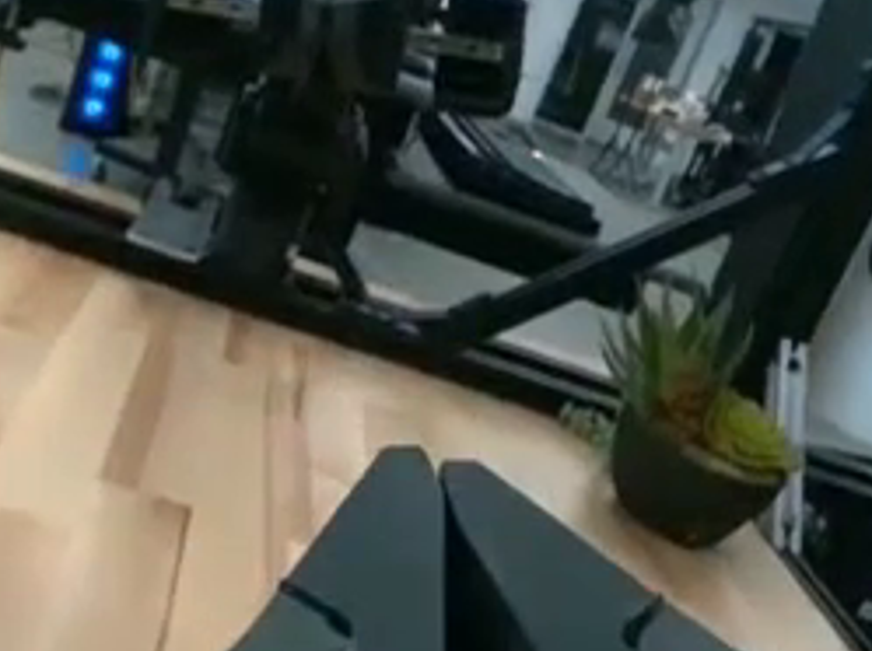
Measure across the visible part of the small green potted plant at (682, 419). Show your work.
Physical size ~ 18.4 cm
Edges: (637, 309), (729, 532)
Size in pixels = sqrt((729 - 637)**2 + (532 - 309)**2) = 241 px
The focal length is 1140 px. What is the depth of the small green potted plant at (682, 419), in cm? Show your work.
Depth = focal length * physical size / size in pixels = 1140 * 18.4 / 241 = 87.0 cm
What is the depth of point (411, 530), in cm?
8.6
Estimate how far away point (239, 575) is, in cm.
57.0
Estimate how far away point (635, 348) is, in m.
0.887
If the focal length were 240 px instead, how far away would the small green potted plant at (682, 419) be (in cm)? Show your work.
Depth = focal length * physical size / size in pixels = 240 * 18.4 / 241 = 18.3 cm
